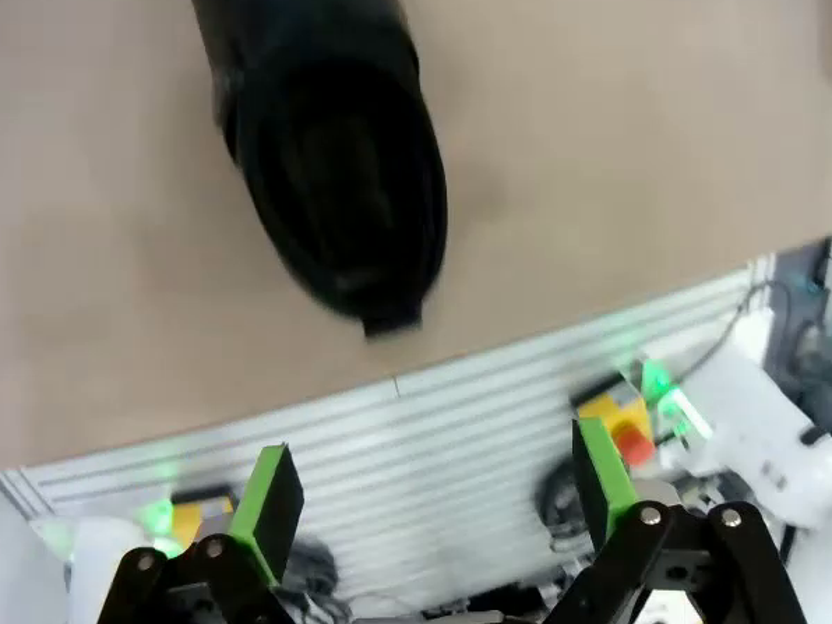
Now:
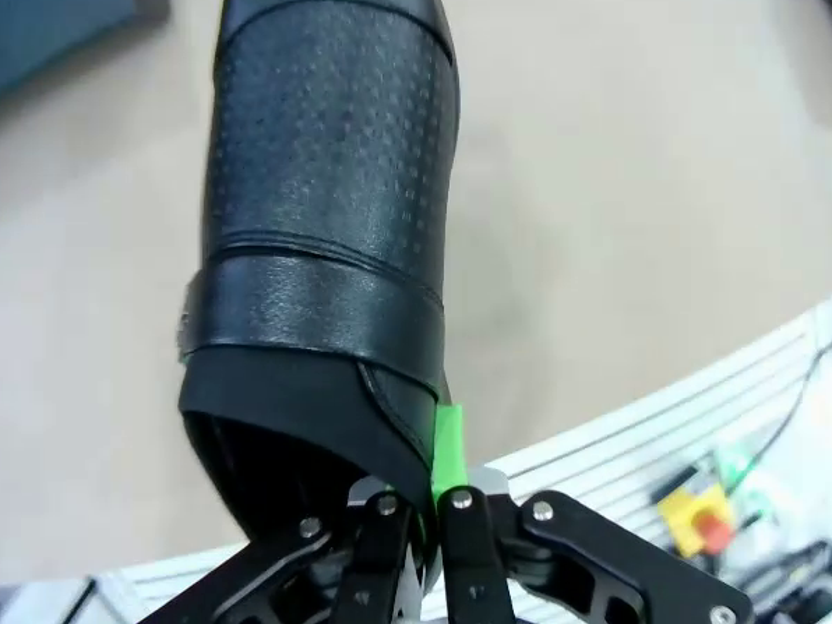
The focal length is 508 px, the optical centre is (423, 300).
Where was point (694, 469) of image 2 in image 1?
[620, 378]
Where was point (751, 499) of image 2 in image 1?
[666, 417]
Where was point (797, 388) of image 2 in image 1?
[728, 318]
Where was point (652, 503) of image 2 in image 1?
[572, 404]
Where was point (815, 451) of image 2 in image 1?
[739, 384]
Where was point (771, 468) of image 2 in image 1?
[691, 391]
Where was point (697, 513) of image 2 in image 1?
[619, 423]
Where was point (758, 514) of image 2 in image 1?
[671, 433]
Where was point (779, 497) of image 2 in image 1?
[696, 421]
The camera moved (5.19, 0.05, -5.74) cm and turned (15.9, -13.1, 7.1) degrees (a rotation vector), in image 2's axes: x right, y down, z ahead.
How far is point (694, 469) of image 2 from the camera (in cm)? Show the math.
Match in image 1: (620, 378)
Lens distortion: too large to triangulate
Depth by eye ≈ 53.2 cm
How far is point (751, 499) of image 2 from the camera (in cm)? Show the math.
Match in image 1: (666, 417)
Lens distortion: too large to triangulate
Depth by eye ≈ 51.1 cm
